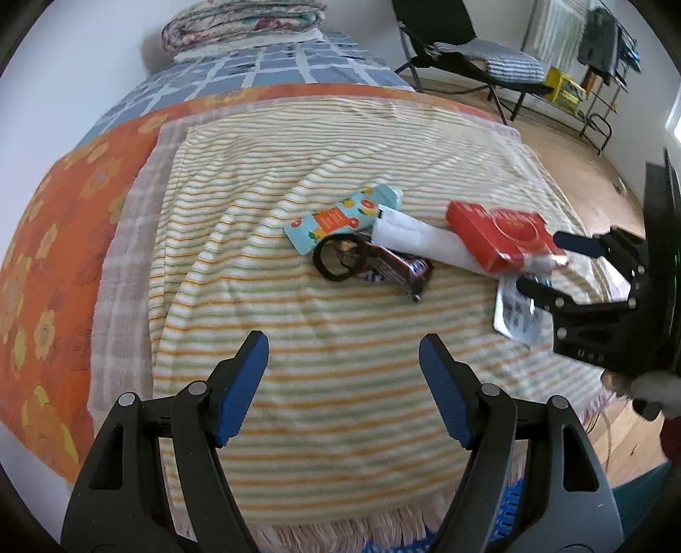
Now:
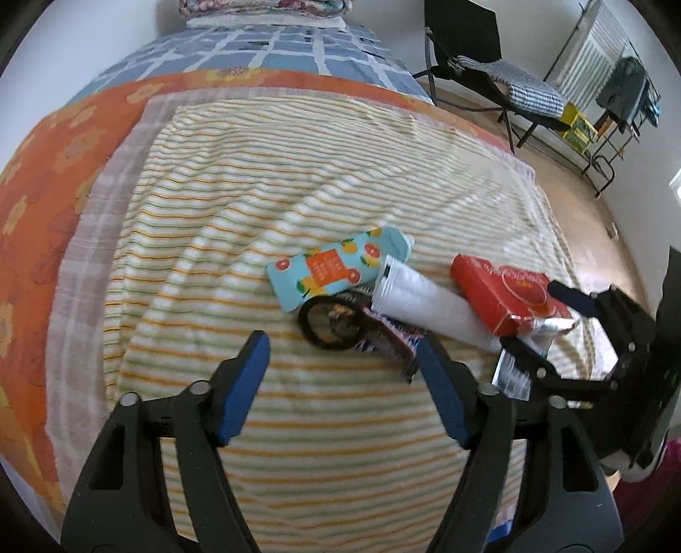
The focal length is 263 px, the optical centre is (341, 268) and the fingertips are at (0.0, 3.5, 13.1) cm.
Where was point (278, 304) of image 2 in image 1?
[295, 252]
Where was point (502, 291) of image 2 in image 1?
[493, 232]
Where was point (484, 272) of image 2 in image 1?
[475, 215]
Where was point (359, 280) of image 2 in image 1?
[358, 225]
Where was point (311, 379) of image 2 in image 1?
[328, 307]
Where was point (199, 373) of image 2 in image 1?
[234, 316]
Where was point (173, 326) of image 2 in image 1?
[210, 283]
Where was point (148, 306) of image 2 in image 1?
[188, 272]
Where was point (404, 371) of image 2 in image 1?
[410, 291]
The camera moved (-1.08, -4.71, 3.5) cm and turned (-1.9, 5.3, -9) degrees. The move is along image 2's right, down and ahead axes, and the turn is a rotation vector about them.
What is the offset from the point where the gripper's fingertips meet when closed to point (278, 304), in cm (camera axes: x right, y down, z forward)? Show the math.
Match in image 1: (295, 252)
Lens distortion: small
Without the rotation = (295, 252) rotated by (1.9, -5.3, 9) degrees = (273, 234)
Parallax in y = 234 - 304 = -70 px
Pixels from centre = 234 - 268 = -34 px
Depth = (focal length · move down - pixels from centre · move ahead) / parallax = (263 · (-4.71) - (-34) · 3.5) / (-70) = (-1238.73 - (-119)) / (-70) = -1119.73 / (-70) = 16.0 cm
Right of the camera ≈ -4.0 cm
Down from the camera ≈ 2.3 cm
Offset = (right, down, depth) - fingertips = (-4.0, 2.3, 16.0) - (0.0, 3.5, 13.1) = (-4.0, -1.2, 2.9) cm
Between the fingers? no
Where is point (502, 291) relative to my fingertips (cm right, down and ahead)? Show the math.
Match in image 1: (493, 232)
Lens distortion: too large to triangulate
Depth ≈ 17.7 cm
Right of the camera ≈ 12.6 cm
Down from the camera ≈ 1.8 cm
Offset = (right, down, depth) - fingertips = (12.6, 1.8, 17.7) - (0.0, 3.5, 13.1) = (12.6, -1.7, 4.6) cm
Between the fingers? no
